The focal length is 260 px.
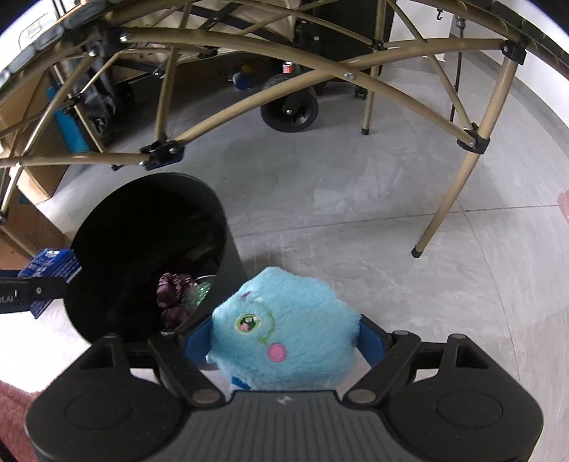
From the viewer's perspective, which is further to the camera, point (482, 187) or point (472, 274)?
point (482, 187)

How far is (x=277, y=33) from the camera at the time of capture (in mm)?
502

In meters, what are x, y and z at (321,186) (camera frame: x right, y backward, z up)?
(0.085, -0.631, 0.170)

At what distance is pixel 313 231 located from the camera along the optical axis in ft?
1.874

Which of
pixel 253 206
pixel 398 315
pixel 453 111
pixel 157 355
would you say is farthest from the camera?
pixel 453 111

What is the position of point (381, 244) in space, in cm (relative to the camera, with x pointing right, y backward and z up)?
(20.5, -54.8, 2.5)

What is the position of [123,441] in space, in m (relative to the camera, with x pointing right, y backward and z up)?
(-0.033, -0.035, -0.037)

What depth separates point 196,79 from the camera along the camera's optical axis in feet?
3.315

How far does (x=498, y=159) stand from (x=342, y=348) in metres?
1.032

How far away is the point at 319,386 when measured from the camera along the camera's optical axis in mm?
107

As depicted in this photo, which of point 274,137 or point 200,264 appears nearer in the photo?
point 200,264

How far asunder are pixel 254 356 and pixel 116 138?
1.112m

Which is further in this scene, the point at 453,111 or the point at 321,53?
the point at 453,111

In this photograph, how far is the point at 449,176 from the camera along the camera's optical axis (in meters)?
0.644

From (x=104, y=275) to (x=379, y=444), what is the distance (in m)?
0.384

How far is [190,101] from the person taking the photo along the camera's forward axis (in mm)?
898

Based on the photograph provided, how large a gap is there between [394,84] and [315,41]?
62.8 centimetres

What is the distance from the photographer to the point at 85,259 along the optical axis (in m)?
0.272

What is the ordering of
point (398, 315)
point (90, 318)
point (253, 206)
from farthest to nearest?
point (253, 206) > point (398, 315) > point (90, 318)

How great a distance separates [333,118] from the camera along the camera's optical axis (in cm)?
77.6

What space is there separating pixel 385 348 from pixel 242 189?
598 mm

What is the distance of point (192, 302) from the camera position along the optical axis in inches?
17.62

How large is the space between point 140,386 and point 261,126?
2.757ft
